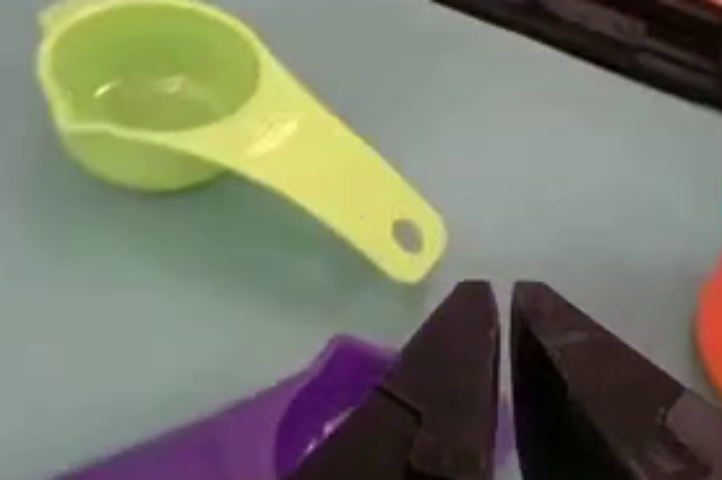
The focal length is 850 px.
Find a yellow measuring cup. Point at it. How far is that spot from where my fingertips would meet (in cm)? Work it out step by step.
Where the fingertips would meet: at (519, 327), depth ≈ 10.9 cm
Yellow measuring cup: at (178, 108), depth ≈ 27.3 cm
Ahead = object depth - fingertip depth = 27.3 - 10.9 = 16.4 cm
Right of the fingertips ≈ -9.4 cm
Down from the fingertips ≈ -4.2 cm
Total distance = sqrt(ahead^2 + right^2 + down^2) = sqrt(16.4^2 + (-9.4)^2 + (-4.2)^2) = 19.4 cm
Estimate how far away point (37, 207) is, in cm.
24.7
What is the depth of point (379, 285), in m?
0.253
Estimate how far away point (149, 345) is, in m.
0.224
